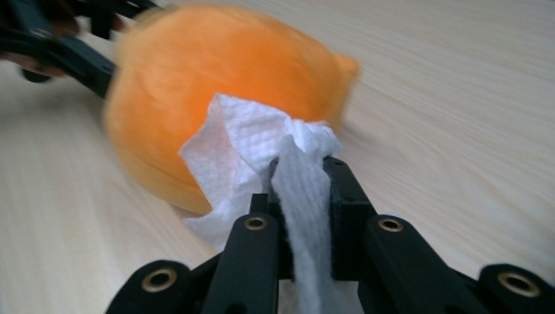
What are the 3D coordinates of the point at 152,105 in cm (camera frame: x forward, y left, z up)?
(12.5, 5.5, 2.3)

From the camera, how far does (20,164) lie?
21.9 cm

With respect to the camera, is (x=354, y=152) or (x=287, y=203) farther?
(x=354, y=152)

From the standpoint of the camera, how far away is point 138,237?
16.9 centimetres

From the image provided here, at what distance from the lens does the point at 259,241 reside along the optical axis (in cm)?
6.3

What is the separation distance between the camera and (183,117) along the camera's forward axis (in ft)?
0.339

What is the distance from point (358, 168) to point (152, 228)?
0.137m

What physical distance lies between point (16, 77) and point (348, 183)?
40.1 centimetres

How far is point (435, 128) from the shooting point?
0.214m

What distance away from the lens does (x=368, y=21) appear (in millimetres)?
352

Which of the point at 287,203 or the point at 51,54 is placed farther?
the point at 51,54

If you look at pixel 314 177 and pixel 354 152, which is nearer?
pixel 314 177

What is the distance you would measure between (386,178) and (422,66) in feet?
0.497

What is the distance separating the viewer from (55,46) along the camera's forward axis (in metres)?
0.153

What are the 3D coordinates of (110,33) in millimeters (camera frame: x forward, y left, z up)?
(221, 130, 97)

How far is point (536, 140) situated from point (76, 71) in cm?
30.0

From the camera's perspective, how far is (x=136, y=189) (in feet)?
0.637

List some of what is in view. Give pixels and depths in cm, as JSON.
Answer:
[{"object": "plush", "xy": [216, 79], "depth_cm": 12.4}, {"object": "white wipe", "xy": [262, 151], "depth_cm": 9.3}]
